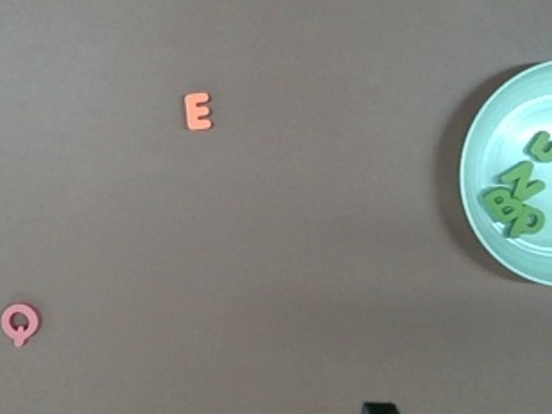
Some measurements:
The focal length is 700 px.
Depth reading at pixel <289, 95>? -> 0.618 metres
From this vantage point, how far off is pixel <201, 404>? -> 0.640 metres
Determine whether pixel <318, 49> is located at a distance greater than 1.3 metres from the camera. Return a boolean. -> false
From pixel <456, 242>, how far is pixel <407, 244>? -> 0.044 metres
Find the distance between pixel <289, 95> and pixel <318, 49>. -> 0.048 metres
Work out how far pixel <533, 373> is from the camera's viewpoint. -> 0.669 metres
